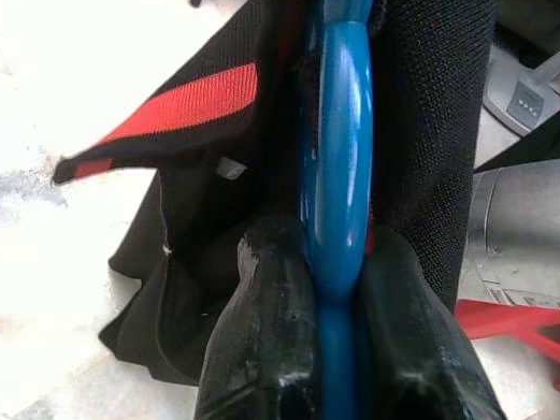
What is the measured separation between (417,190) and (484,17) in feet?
0.122

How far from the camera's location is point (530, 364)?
104.7cm

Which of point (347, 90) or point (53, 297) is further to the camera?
point (53, 297)

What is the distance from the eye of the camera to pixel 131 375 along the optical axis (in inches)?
26.74

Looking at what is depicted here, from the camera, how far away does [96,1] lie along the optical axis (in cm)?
91.9

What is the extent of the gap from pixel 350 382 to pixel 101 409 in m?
0.697

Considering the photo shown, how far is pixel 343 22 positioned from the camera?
0.067 m

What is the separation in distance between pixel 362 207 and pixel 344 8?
0.031 meters

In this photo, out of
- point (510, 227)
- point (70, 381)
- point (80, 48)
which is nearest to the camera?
point (510, 227)

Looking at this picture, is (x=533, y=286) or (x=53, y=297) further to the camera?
(x=53, y=297)

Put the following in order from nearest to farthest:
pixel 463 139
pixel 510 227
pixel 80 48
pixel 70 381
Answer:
1. pixel 463 139
2. pixel 510 227
3. pixel 70 381
4. pixel 80 48

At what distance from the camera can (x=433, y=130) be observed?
88 millimetres

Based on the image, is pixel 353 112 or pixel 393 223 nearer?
pixel 353 112

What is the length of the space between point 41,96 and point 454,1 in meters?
0.890

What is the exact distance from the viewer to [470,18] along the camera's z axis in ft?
0.262

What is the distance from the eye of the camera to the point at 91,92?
0.841 meters

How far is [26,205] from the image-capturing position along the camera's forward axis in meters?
0.726

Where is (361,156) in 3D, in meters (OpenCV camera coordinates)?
(0.013, -0.008, 0.068)

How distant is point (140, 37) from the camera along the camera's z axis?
0.920m

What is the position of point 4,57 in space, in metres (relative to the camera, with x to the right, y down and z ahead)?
(-0.521, -0.289, 0.813)

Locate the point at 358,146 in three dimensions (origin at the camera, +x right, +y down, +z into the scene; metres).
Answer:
(0.012, -0.010, 0.068)

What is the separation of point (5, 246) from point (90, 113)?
28.6cm

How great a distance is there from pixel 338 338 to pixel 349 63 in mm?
43
